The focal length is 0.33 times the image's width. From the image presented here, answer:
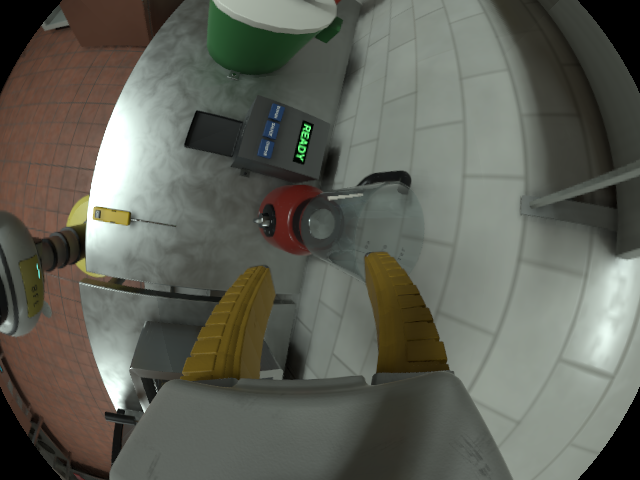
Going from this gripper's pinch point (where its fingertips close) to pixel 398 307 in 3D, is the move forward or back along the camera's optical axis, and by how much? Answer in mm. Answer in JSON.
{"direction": "back", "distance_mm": 80}

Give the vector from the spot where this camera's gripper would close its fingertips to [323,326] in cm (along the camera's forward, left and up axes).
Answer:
(32.9, -1.0, -18.4)

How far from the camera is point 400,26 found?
0.355 meters

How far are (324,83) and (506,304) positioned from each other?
0.703m

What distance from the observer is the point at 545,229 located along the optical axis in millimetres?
147

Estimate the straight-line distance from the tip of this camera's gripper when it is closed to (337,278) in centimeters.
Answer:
32.0

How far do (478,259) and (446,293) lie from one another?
67mm

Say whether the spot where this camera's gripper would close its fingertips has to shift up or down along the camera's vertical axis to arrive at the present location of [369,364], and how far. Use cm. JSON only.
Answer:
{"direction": "down", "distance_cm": 21.0}

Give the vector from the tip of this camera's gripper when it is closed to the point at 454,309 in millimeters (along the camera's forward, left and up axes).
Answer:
(77, -188, -67)

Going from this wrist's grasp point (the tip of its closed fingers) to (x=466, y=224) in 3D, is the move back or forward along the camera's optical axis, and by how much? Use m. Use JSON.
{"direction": "forward", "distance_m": 0.081}

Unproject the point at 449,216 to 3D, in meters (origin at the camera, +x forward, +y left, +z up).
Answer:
(0.271, -0.191, 0.035)

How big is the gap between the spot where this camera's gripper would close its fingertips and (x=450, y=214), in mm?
229

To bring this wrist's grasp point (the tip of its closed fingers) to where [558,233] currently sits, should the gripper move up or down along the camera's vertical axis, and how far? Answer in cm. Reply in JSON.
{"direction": "up", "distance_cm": 3.7}

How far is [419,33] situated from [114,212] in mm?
836

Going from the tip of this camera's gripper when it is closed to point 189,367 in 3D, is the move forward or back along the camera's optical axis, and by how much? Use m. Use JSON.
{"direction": "back", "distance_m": 0.107}

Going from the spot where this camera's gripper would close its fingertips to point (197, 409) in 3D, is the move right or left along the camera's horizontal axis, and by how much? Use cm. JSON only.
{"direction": "left", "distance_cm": 2.8}

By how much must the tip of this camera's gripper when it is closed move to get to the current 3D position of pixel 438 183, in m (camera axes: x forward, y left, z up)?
(0.125, -0.188, 0.118)

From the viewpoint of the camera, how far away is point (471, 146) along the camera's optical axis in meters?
0.240

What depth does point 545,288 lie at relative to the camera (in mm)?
139

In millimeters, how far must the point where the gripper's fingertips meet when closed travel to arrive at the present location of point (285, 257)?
415
